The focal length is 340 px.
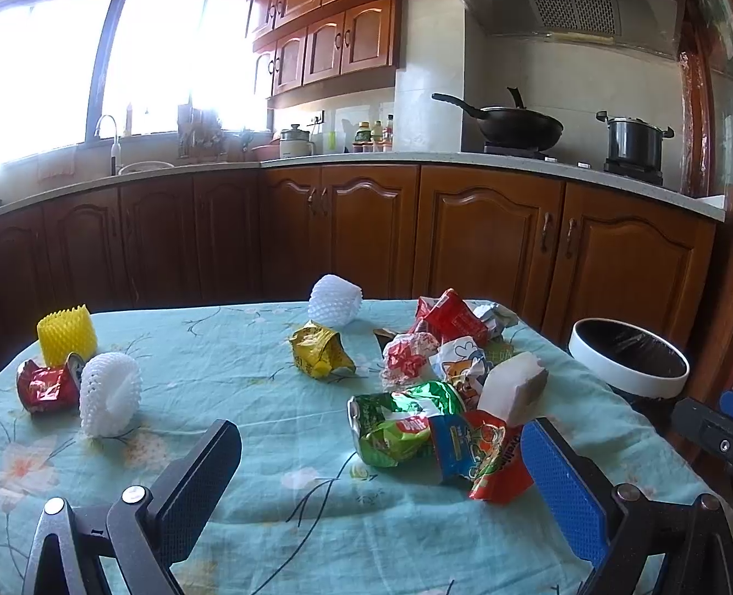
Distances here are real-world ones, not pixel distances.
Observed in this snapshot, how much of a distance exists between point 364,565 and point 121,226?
4.921 feet

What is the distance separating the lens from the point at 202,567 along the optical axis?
149 mm

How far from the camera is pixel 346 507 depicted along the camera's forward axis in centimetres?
20.9

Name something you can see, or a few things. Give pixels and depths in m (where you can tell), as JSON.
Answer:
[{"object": "yellow bag", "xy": [320, 355], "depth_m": 0.358}, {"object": "white foam block", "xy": [512, 388], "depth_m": 0.222}, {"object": "white foam net", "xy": [109, 394]}, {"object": "white-rimmed bin", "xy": [628, 361]}, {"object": "green bag", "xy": [400, 429], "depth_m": 0.247}, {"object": "yellow net", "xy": [67, 333]}]

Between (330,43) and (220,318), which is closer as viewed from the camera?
(220,318)

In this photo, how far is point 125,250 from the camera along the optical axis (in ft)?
3.856

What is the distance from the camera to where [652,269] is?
681 mm

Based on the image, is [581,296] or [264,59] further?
[264,59]

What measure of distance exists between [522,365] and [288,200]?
1.439 meters

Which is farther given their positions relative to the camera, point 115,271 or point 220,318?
point 115,271

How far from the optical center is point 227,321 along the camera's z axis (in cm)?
50.7

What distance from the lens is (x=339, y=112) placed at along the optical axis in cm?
185.7

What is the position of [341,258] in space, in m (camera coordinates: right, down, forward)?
(-0.101, -0.160, 1.388)

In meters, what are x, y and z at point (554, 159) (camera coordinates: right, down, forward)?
(0.604, -0.467, 0.931)

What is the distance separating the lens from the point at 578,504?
6.2cm

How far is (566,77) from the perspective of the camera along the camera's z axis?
3.490 ft

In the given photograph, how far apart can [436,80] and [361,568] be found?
1541mm

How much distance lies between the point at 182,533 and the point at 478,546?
0.196 m
